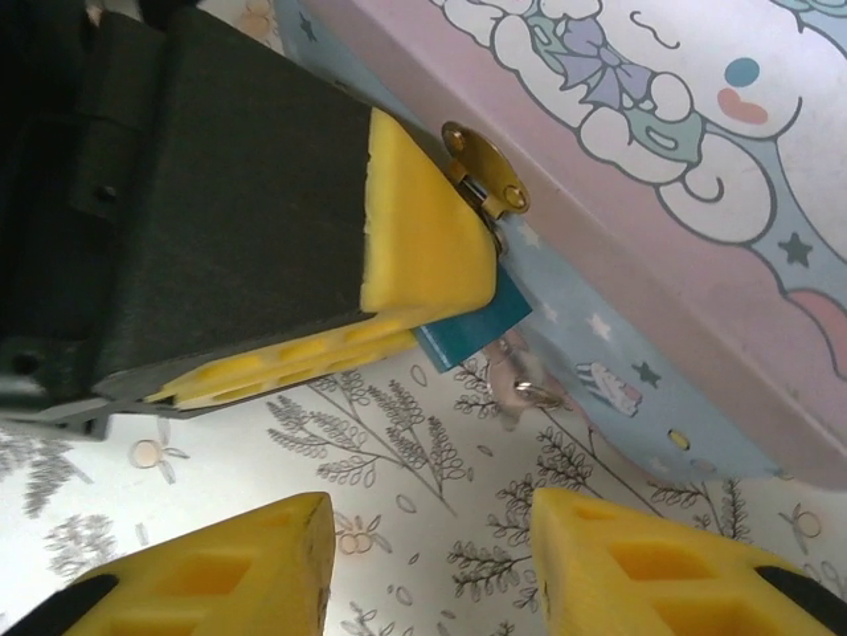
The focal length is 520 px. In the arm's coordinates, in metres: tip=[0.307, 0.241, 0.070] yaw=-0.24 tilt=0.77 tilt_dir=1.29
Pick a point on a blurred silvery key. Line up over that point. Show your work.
Blurred silvery key: at (520, 386)
Spot straight below the gripper: (424, 508)
Offset right in the image ≈ 0.029 m
Offset up in the image ≈ 0.034 m
Image right, in the arm's axes = (cos(yaw), sin(yaw)) = (cos(-0.24), sin(-0.24)) = (0.971, -0.238)
Image up, in the arm's axes = (-sin(yaw), cos(yaw)) = (0.238, 0.971)
Move = offset right × image right + offset up × image up = 0.029 × (0.971, -0.238) + 0.034 × (0.238, 0.971) = (0.036, 0.026) m
Target = tip + move = (0.307, 0.241) + (0.036, 0.026) = (0.343, 0.267) m
Distance to move = √(0.036² + 0.026²) = 0.044 m
Lined up before the move (within 0.02 m)? 0.044 ≥ 0.02, so no
